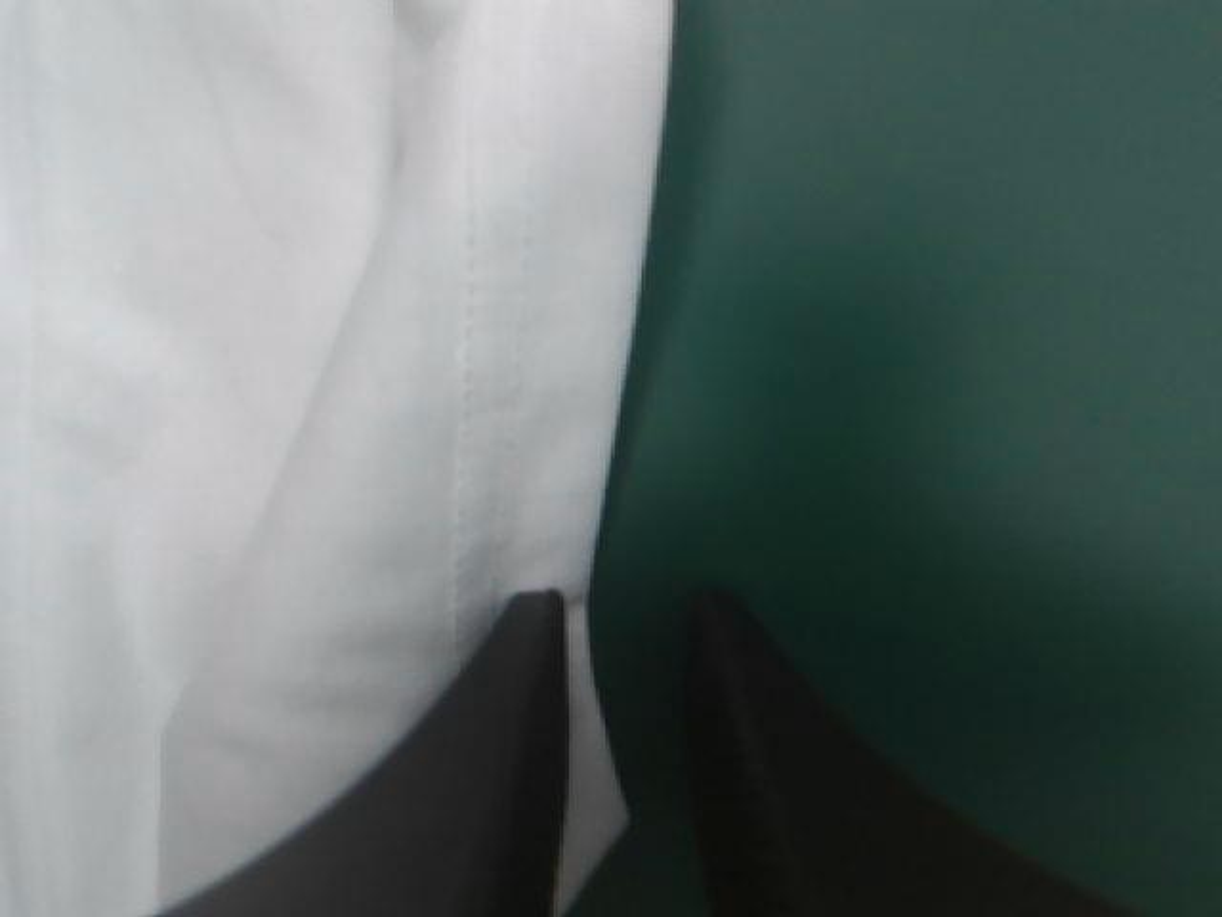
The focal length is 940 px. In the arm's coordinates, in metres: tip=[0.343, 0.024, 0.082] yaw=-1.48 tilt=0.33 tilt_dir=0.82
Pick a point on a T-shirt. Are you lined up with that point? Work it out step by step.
T-shirt: pixel (251, 383)
Going straight down, the gripper lands at: (623, 653)
Error right in the image ~ -0.052 m
Error up in the image ~ 0.034 m
Image right, in the arm's axes = (cos(yaw), sin(yaw)) = (cos(-1.48), sin(-1.48)) = (0.091, -0.996)
Image up, in the arm's axes = (-sin(yaw), cos(yaw)) = (0.996, 0.091)
Move = error right * image right + error up * image up = -0.052 * (0.091, -0.996) + 0.034 * (0.996, 0.091) = (0.029, 0.055) m
Goal = tip + move = (0.343, 0.024) + (0.029, 0.055) = (0.372, 0.079) m
Distance to move = sqrt(0.029**2 + 0.055**2) = 0.062 m
Lined up (within 0.02 m)? 0.062 >= 0.02, so no
